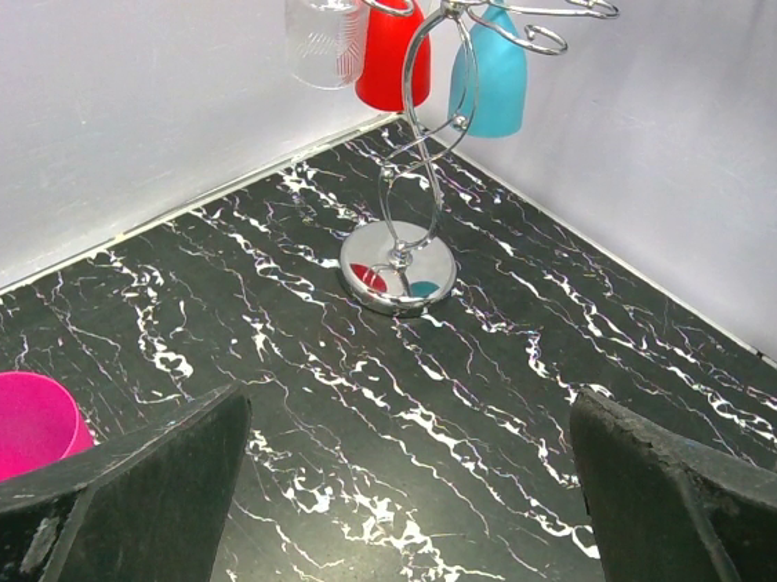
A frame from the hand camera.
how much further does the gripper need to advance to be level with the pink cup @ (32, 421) About 9.9 cm
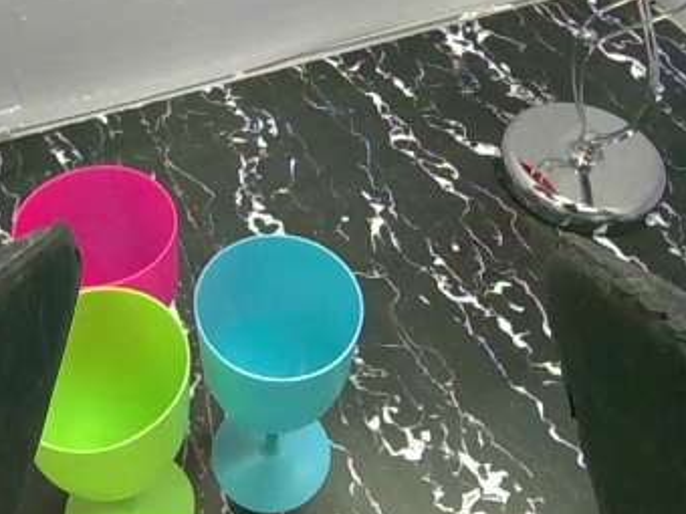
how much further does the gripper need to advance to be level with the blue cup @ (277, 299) About 13.5 cm
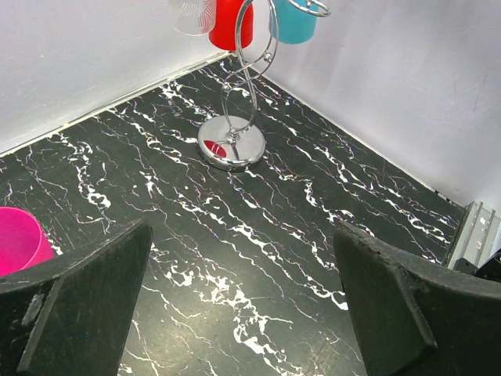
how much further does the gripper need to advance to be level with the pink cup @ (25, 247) About 9.2 cm
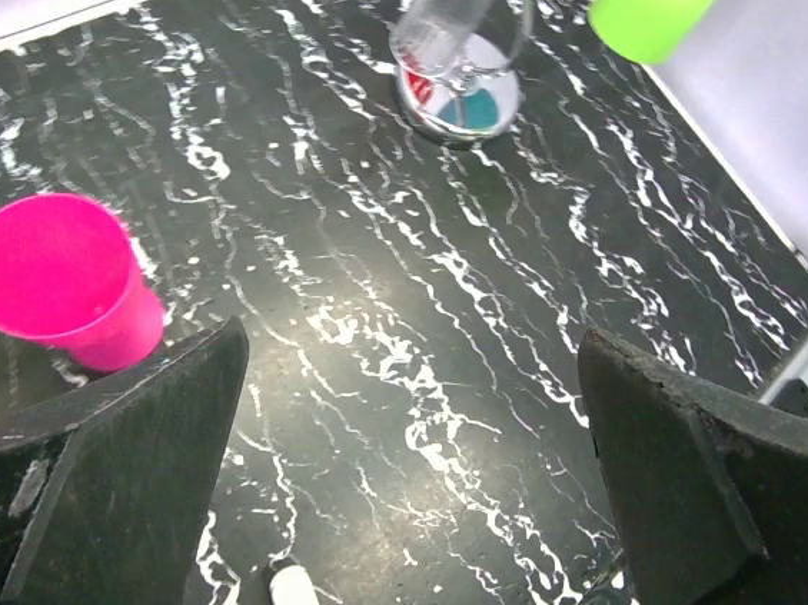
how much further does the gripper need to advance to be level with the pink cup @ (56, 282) About 15.3 cm
